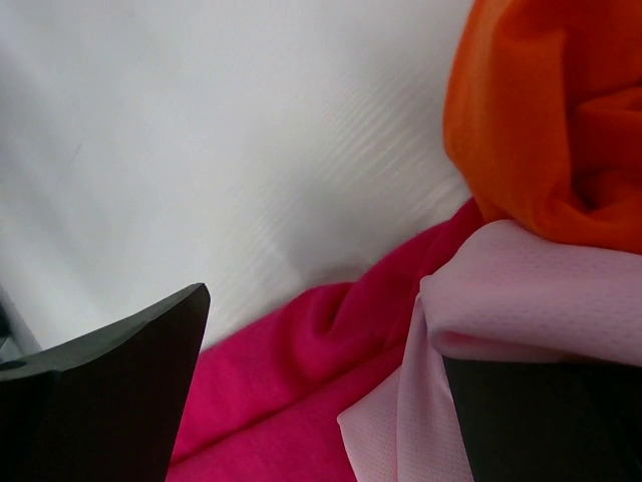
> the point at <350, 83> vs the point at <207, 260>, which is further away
The point at <207, 260>
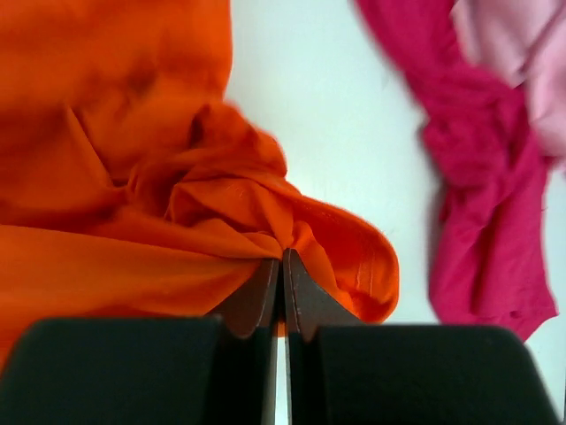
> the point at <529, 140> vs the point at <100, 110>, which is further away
The point at <529, 140>
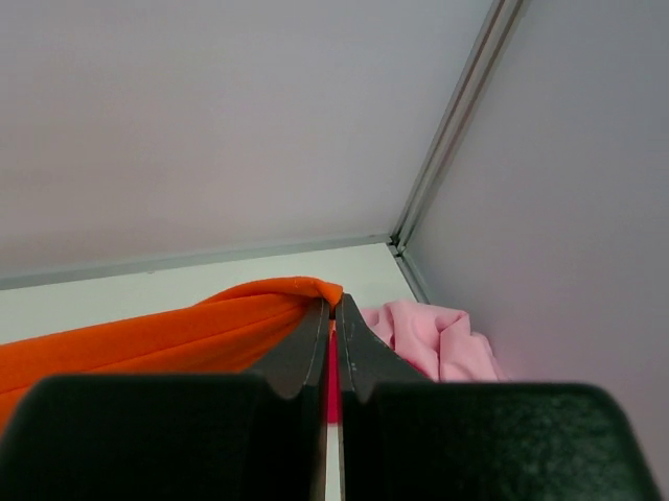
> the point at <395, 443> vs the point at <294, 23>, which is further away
The point at <294, 23>
